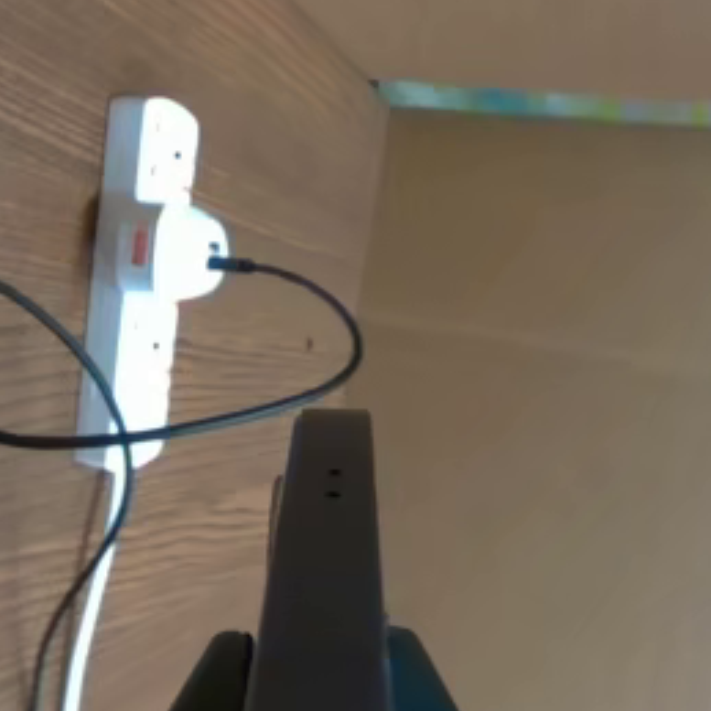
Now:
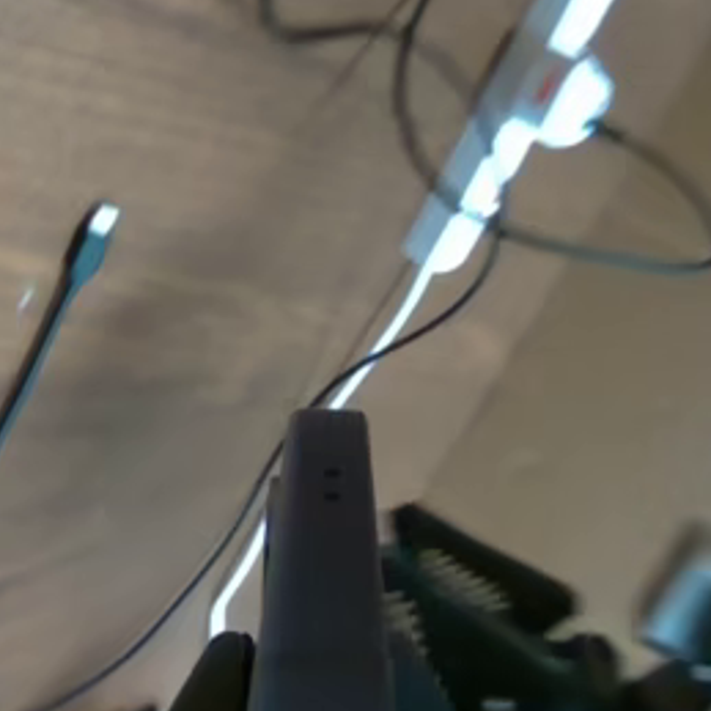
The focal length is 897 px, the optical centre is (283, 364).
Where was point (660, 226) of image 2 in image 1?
[414, 316]
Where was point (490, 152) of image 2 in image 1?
[121, 329]
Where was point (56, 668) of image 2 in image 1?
out of view
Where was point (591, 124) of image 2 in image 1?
[218, 264]
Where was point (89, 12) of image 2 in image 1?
out of view
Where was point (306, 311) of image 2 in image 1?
out of view
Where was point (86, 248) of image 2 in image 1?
out of view
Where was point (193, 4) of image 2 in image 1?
out of view
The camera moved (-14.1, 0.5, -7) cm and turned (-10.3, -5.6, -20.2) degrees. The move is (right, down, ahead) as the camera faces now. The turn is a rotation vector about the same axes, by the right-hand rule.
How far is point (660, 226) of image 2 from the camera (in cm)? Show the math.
Same point in image 1: (414, 316)
Lens distortion: small
Corrected for the turn = (414, 316) rotated by (10.3, 5.6, 20.2) degrees = (545, 218)
Shift in x = 545 - 660 = -115 px
Pixels from centre = 545 - 283 = 262 px
Depth = (focal length * move right - pixels from centre * move ahead) / shift = (897 * (-14.1) - 262 * (-7)) / (-115) = (-12647.7 - (-1834)) / (-115) = -10813.7 / (-115) = 94.0 cm
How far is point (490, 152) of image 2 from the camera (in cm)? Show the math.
Same point in image 1: (121, 329)
Lens distortion: small
Corrected for the turn = (121, 329) rotated by (10.3, 5.6, 20.2) degrees = (256, 129)
Shift in x = 256 - 490 = -234 px
Pixels from centre = 256 - 283 = -27 px
Depth = (focal length * move right - pixels from centre * move ahead) / shift = (897 * (-14.1) - (-27) * (-7)) / (-234) = (-12647.7 - 189) / (-234) = -12836.7 / (-234) = 54.9 cm
